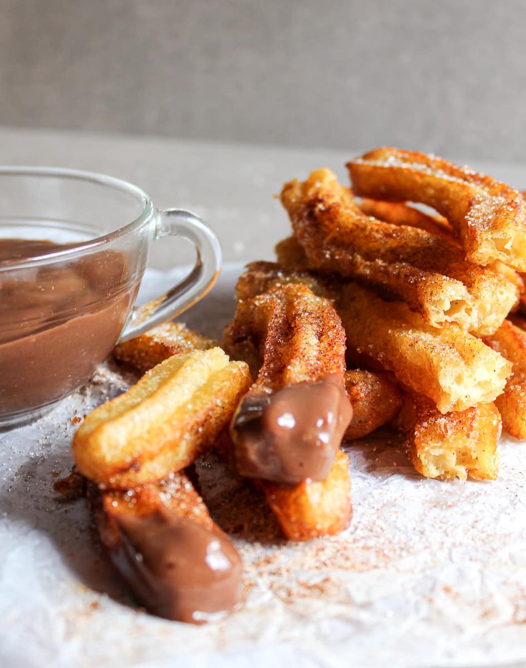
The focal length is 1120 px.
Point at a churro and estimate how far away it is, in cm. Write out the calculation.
Pixel: (395, 257)
Edge pixels: (281, 197), (505, 315)
Apparent size = √((505 − 281)² + (315 − 197)²) = 253 px
True size ≈ 7.9 cm
Depth = focal length × true size / apparent size = 1120 × 7.9 / 253 = 35.0 cm
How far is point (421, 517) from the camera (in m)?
0.309
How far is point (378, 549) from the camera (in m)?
0.295
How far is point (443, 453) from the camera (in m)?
0.323
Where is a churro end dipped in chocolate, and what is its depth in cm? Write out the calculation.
Pixel: (291, 431)
Edge pixels: (235, 462), (347, 399)
Apparent size = √((347 − 235)² + (462 − 399)²) = 129 px
True size ≈ 3.2 cm
Depth = focal length × true size / apparent size = 1120 × 3.2 / 129 = 27.8 cm
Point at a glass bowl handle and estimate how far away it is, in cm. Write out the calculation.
Pixel: (185, 285)
Edge pixels: (127, 340), (203, 222)
Apparent size = √((203 − 127)² + (340 − 222)²) = 140 px
True size ≈ 4.7 cm
Depth = focal length × true size / apparent size = 1120 × 4.7 / 140 = 37.6 cm
